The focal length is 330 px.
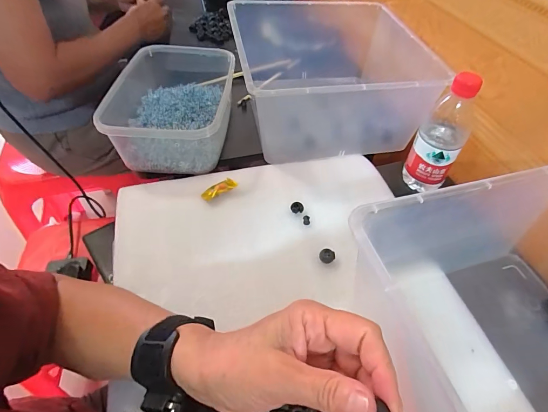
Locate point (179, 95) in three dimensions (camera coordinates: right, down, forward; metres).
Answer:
(-0.162, -0.192, 0.583)

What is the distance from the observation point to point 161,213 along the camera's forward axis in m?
0.449

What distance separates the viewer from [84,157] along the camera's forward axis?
2.628 ft

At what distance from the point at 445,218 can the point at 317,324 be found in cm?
18.3

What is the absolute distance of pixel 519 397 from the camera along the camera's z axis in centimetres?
30.1

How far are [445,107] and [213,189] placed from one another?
331 millimetres

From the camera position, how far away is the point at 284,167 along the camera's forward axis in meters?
0.509

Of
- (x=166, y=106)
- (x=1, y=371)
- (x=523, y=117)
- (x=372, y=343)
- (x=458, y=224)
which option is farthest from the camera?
(x=166, y=106)

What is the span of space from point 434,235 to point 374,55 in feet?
1.455

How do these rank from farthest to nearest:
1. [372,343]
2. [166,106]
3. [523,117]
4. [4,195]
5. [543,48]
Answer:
[4,195] > [166,106] > [523,117] > [543,48] > [372,343]

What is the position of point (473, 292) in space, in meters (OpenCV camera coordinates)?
(0.235, 0.101, 0.368)

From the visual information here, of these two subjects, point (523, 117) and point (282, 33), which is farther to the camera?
point (282, 33)

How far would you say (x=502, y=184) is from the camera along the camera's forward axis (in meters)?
0.294

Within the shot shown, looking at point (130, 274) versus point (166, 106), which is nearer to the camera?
point (130, 274)

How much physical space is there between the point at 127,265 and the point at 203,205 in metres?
0.117

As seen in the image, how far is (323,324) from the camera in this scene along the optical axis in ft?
0.660

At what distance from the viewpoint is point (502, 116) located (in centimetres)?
42.2

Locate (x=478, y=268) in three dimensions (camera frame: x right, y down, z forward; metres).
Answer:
(0.257, 0.079, 0.391)

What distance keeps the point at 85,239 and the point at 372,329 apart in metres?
0.691

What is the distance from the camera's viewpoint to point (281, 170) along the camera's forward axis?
50.0cm

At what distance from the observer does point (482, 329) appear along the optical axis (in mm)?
341

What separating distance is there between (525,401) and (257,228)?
1.096 feet
